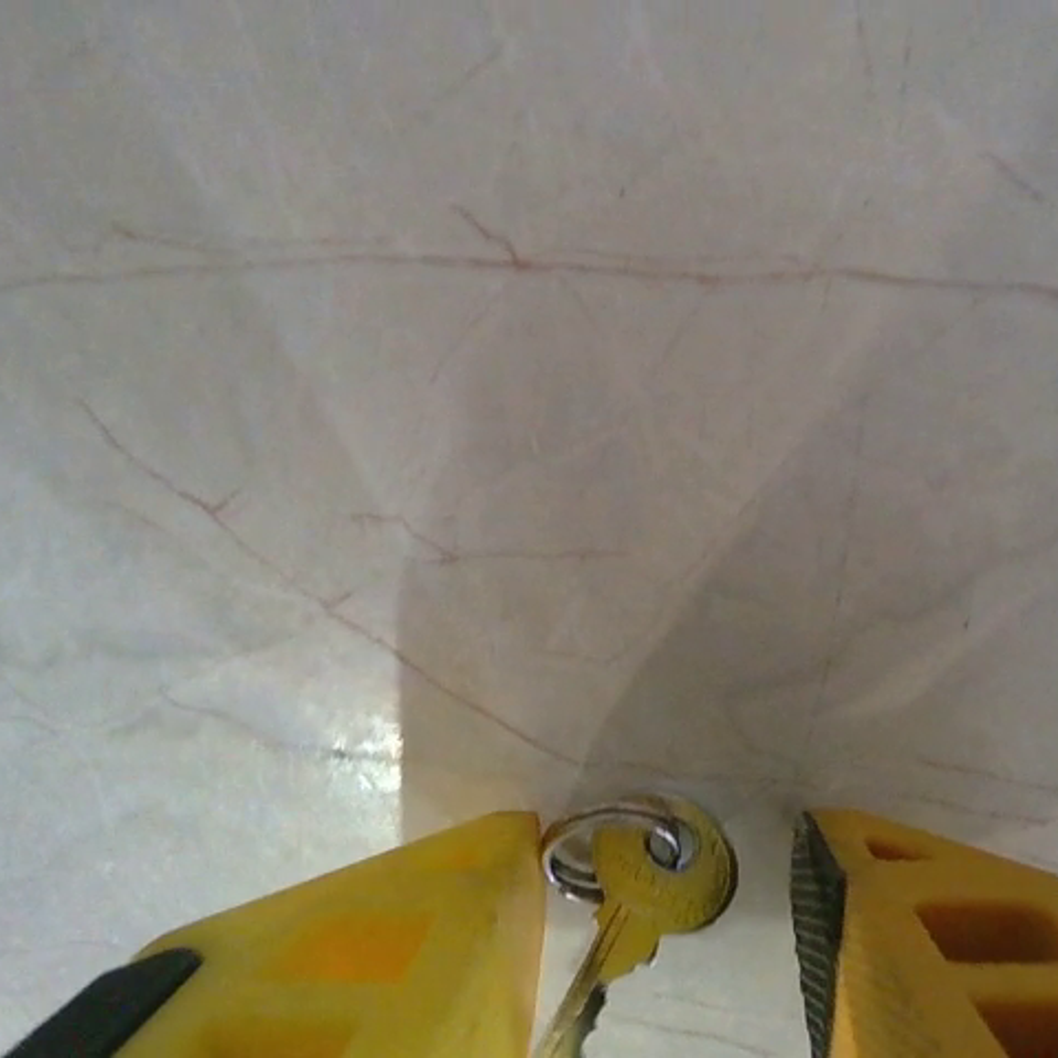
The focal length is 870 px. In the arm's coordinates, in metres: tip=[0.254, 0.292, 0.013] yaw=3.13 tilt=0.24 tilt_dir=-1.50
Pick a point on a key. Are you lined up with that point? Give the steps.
Key: pixel (655, 898)
Going straight down, the gripper lands at: (671, 856)
Error right in the image ≈ -0.002 m
Error up in the image ≈ -0.005 m
Image right, in the arm's axes = (cos(yaw), sin(yaw)) = (cos(3.13), sin(3.13)) = (-1.000, 0.012)
Image up, in the arm's axes = (-sin(yaw), cos(yaw)) = (-0.012, -1.000)
Move = error right × image right + error up × image up = -0.002 × (-1.000, 0.012) + (-0.005) × (-0.012, -1.000) = (0.002, 0.005) m
Goal = tip + move = (0.254, 0.292) + (0.002, 0.005) = (0.256, 0.297) m
Length of the move = √(0.002² + 0.005²) = 0.005 m
Lined up (within 0.02 m)? 0.005 < 0.02, so yes
